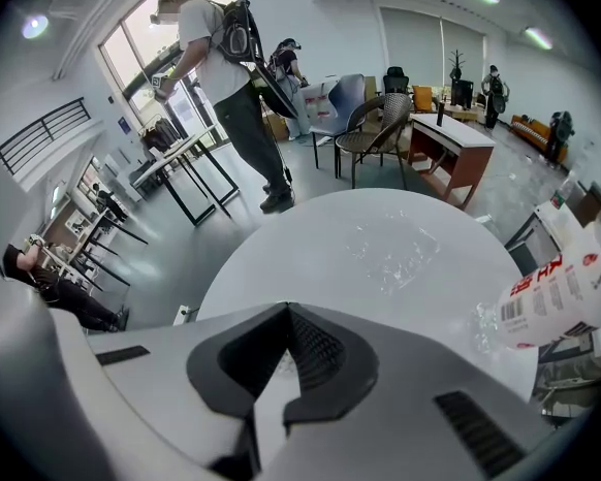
Relative to the camera, is the surface at x=190, y=239 nearer than the container at x=397, y=252? Reply YES or NO. NO
I'd like the distance from the camera to the surface at x=192, y=286. Measure in centimetres. approx. 105.6 cm
Depth reading at the surface at x=340, y=283 in centimetres? approx. 19.8 cm
What distance is the surface at x=340, y=102 from the camera at in centimetres? approx. 114.9 cm
Give me the range from the camera to the surface at x=244, y=134. Measure in centimetres. approx. 82.6 cm
How much distance separates the camera from the surface at x=307, y=275 in centimetres? approx. 21.4 cm
What's the camera depth reading for the surface at x=333, y=257 in centimetres? approx. 21.9 cm
